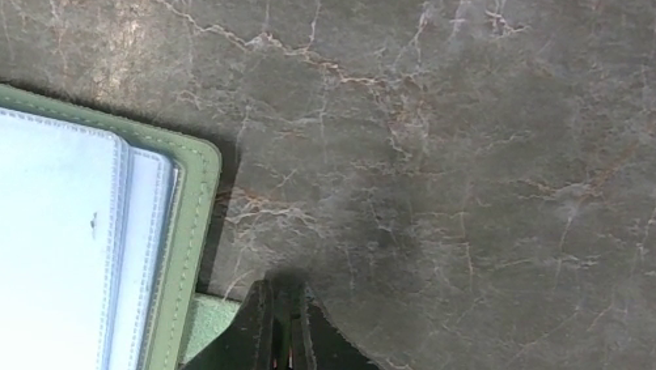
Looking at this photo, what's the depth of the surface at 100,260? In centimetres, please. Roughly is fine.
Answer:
14
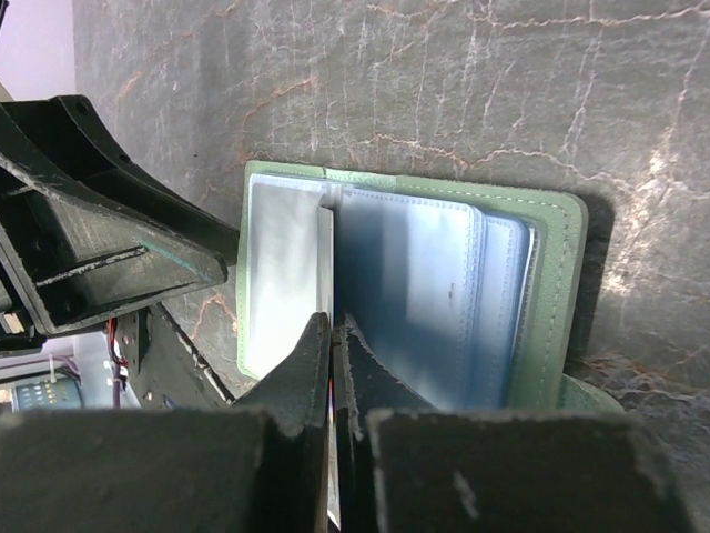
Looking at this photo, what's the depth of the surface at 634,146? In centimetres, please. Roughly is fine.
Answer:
10
